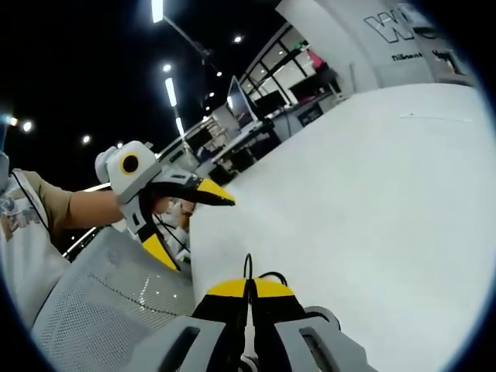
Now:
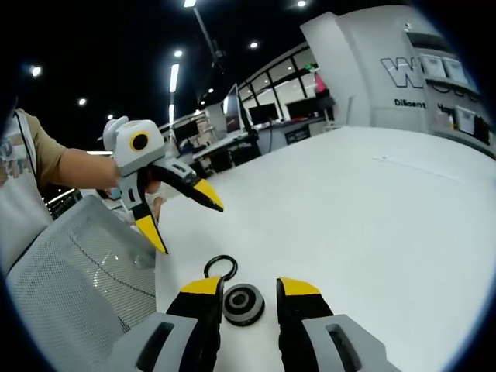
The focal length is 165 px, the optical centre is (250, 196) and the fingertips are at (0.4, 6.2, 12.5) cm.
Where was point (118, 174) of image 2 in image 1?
[120, 202]
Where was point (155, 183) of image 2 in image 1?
[161, 200]
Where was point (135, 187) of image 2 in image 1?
[138, 210]
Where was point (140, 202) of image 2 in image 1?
[144, 223]
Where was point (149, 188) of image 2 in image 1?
[157, 207]
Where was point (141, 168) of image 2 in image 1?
[141, 190]
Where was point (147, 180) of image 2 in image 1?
[152, 200]
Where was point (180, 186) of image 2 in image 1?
[185, 193]
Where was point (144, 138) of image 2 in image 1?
[134, 159]
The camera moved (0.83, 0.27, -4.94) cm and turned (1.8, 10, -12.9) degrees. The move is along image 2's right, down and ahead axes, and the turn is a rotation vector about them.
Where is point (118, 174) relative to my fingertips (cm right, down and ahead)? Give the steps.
Match in image 1: (120, 202)
Lens distortion: too large to triangulate
Depth ≈ 18.2 cm
Right of the camera ≈ -19.3 cm
Down from the camera ≈ -3.1 cm
From the fingertips = (right, down, depth) - fingertips = (-19.3, -3.1, 18.2) - (0.4, 6.2, 12.5) = (-19.7, -9.3, 5.7) cm
Between the fingers? no
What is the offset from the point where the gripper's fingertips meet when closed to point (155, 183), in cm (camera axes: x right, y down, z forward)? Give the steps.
Match in image 1: (161, 200)
Lens distortion: too large to triangulate
Depth ≈ 23.7 cm
Right of the camera ≈ -15.5 cm
Down from the camera ≈ -2.1 cm
From the fingertips = (right, down, depth) - fingertips = (-15.5, -2.1, 23.7) - (0.4, 6.2, 12.5) = (-15.9, -8.3, 11.2) cm
Between the fingers? no
